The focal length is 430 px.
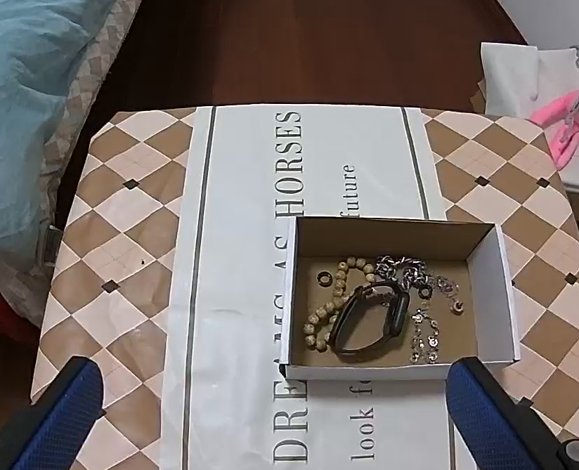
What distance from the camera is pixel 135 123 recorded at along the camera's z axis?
486 millimetres

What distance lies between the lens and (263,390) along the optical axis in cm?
34.5

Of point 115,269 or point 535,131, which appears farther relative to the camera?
point 535,131

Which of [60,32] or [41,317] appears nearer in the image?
[60,32]

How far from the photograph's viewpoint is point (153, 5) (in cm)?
136.8

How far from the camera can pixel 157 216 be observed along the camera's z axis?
1.391ft

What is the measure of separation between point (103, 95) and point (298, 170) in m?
0.948

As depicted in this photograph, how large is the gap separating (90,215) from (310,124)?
265 mm

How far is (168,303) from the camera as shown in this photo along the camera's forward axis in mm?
381

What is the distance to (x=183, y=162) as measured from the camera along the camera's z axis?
18.00 inches

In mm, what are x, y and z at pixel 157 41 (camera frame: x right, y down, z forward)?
(-424, -628, 1253)

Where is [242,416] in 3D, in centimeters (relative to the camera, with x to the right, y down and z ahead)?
(-3.8, 15.1, 33.4)

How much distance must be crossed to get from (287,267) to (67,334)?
8.84 inches

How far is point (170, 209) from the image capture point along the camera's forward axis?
42.9cm

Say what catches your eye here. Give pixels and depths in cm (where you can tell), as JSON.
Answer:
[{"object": "silver chain", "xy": [399, 268]}, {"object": "tan bead bracelet", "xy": [329, 307]}, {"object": "table", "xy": [142, 293], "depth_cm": 38.5}, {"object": "open cardboard box", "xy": [497, 293], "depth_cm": 32.6}, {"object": "black watch band", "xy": [367, 321]}]

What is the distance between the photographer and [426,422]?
0.328 metres

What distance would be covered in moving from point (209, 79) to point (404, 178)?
2.880 ft
